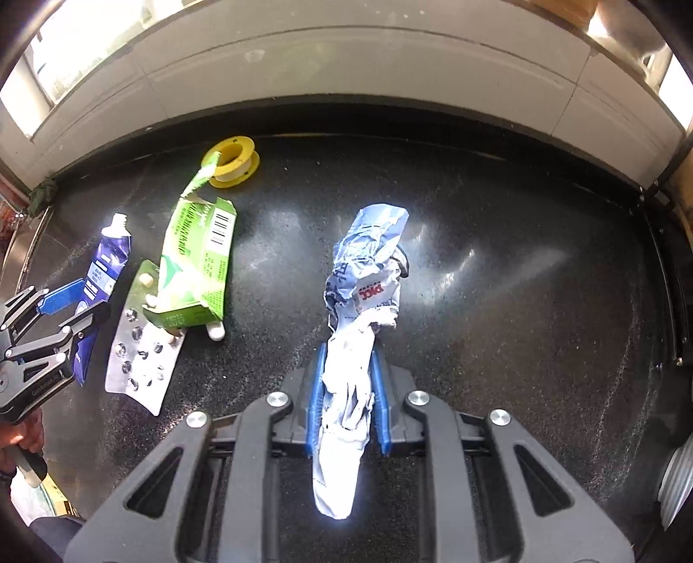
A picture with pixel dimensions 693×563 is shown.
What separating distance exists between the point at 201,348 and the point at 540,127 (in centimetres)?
37.0

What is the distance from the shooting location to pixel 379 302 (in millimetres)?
106

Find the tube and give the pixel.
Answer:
(104,269)

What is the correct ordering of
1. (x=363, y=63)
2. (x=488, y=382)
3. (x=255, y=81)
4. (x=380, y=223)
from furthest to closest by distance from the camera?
(x=255, y=81)
(x=363, y=63)
(x=488, y=382)
(x=380, y=223)

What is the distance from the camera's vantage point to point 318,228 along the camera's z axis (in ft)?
0.65

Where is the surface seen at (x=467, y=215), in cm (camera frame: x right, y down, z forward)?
(9.8, -5.6, 19.9)

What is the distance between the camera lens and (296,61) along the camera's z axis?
17.5 centimetres

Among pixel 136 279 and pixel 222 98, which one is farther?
pixel 222 98

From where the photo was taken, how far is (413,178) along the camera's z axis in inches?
8.47

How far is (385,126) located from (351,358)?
0.22 meters

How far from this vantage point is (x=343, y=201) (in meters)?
0.21

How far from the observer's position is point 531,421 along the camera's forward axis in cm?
13.6

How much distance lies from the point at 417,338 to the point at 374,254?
0.08 meters

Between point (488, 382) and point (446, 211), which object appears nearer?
point (488, 382)

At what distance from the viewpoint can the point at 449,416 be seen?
0.07 metres

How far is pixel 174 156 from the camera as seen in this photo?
10.03 inches

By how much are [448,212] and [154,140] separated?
0.37m

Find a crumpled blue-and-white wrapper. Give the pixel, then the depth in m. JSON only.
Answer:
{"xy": [369, 276], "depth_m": 0.106}

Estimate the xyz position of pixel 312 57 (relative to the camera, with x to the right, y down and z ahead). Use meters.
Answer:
(-0.032, -0.202, 0.171)
